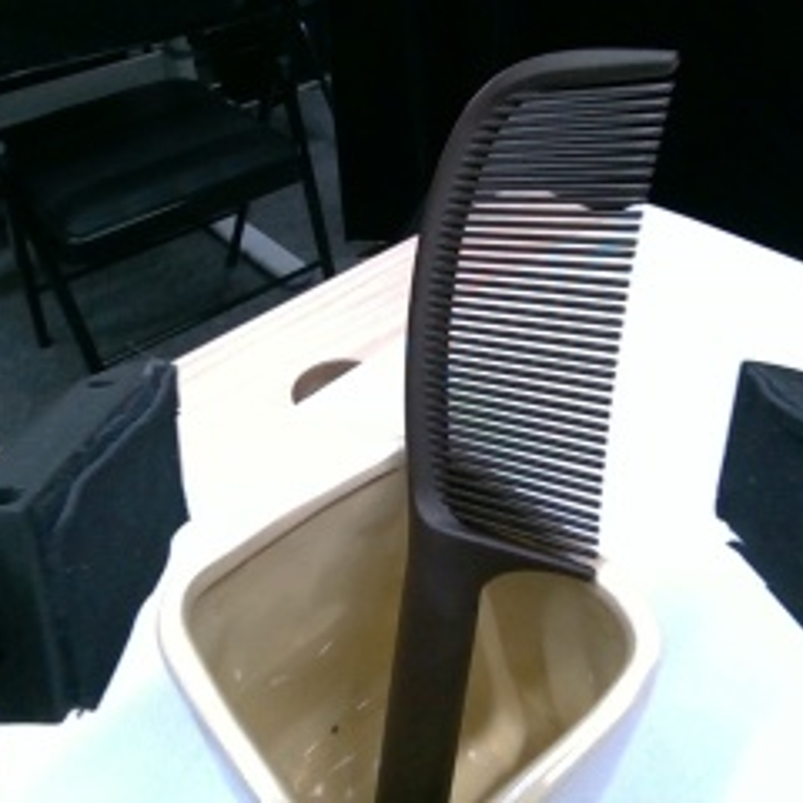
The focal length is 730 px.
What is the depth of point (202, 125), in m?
1.14
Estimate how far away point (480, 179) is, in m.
0.14
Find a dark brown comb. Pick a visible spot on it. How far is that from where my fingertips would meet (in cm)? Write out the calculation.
Where the fingertips would meet: pixel (463, 450), depth: about 11.4 cm
Dark brown comb: pixel (530, 319), depth: about 14.1 cm
Forward = object depth - fingertip depth = 14.1 - 11.4 = 2.7 cm
Right of the fingertips: about 1.5 cm
Down from the fingertips: about -2.3 cm
Straight-line distance = sqrt(forward^2 + right^2 + down^2) = sqrt(2.7^2 + 1.5^2 + (-2.3)^2) = 3.9 cm
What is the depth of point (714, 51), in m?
1.04
